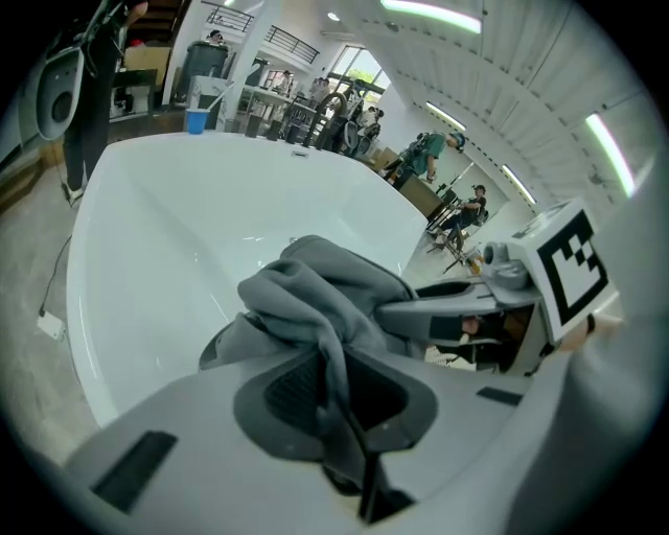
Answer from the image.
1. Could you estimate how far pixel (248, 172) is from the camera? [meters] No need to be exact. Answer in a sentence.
The distance from the camera to pixel (248, 172) is 0.53 meters.
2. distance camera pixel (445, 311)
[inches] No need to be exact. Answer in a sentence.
The estimated depth of pixel (445, 311) from the camera is 4 inches.
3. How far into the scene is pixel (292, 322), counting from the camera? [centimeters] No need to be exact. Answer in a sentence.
From the lens, pixel (292, 322) is about 11 centimeters away.
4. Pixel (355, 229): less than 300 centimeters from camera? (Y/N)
Y
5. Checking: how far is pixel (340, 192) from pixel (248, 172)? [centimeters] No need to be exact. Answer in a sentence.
Pixel (340, 192) and pixel (248, 172) sit about 72 centimeters from each other.
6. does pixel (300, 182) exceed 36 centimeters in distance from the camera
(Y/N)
Y
